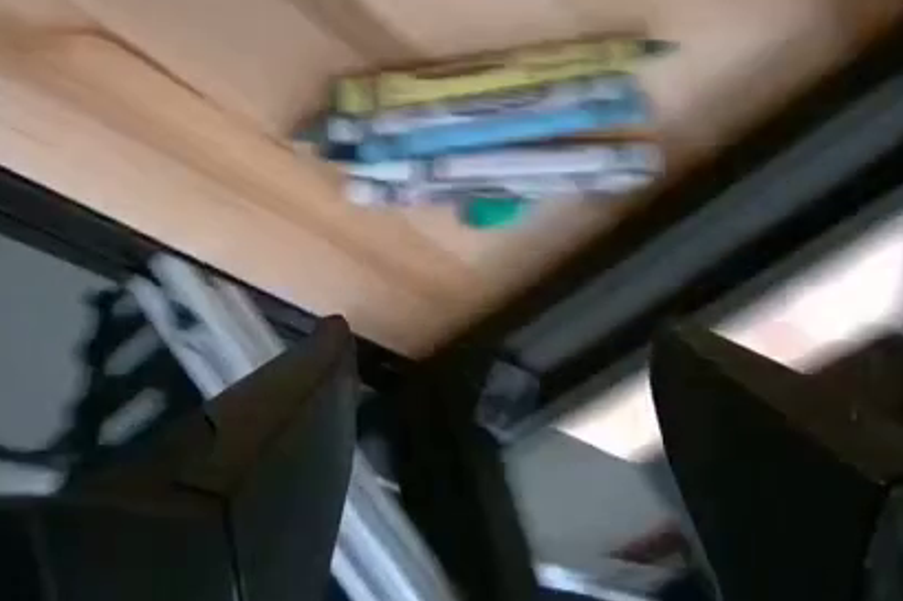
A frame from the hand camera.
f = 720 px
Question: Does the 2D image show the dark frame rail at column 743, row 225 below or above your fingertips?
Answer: Above.

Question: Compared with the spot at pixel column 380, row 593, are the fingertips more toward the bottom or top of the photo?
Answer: Top.

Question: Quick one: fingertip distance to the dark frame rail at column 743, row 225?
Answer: 0.163 metres.

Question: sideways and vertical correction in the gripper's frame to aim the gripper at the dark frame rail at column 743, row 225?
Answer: 0.090 metres to the right / 0.031 metres down.

